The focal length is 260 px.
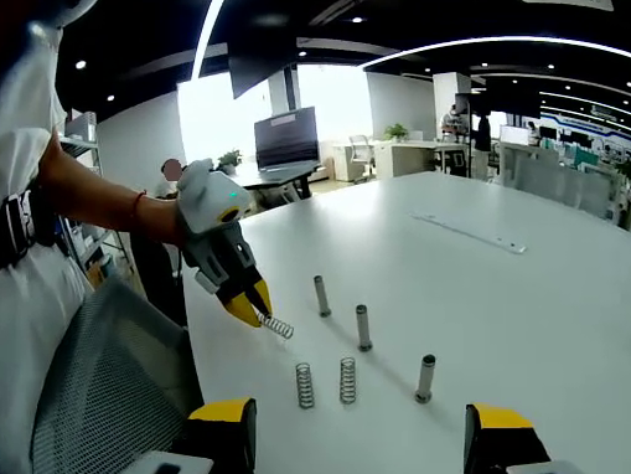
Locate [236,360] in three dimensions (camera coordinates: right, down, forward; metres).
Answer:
(-0.103, 0.147, 0.290)

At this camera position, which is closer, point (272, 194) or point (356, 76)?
point (272, 194)

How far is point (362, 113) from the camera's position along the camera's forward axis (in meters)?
4.736

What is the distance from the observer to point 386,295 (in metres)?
0.362

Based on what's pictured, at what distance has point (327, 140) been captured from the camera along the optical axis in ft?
15.308

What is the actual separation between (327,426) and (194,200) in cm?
25.8

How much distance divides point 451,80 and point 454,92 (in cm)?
31.5

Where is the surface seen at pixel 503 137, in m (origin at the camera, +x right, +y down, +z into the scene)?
(1.948, -1.192, 2.173)

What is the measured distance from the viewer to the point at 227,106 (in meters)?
3.640

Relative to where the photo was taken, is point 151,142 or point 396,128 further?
point 396,128

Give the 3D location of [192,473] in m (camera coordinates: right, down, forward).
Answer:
(-0.052, 0.085, 0.061)

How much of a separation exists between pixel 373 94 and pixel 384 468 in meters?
5.622

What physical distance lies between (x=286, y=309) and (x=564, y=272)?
0.501 metres

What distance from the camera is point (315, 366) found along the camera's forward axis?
0.264m

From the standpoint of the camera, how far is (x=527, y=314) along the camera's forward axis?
259 millimetres

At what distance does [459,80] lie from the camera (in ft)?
14.523

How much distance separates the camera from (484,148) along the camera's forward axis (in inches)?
134.61

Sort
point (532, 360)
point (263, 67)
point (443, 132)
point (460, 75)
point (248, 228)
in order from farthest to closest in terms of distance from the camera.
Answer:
1. point (460, 75)
2. point (443, 132)
3. point (263, 67)
4. point (248, 228)
5. point (532, 360)

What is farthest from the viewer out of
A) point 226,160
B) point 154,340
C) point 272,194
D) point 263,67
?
point 226,160

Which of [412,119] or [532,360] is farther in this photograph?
[412,119]

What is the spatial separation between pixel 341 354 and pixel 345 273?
179mm

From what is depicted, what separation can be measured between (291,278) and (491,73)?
664.9cm

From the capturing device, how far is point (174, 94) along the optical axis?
318.9cm
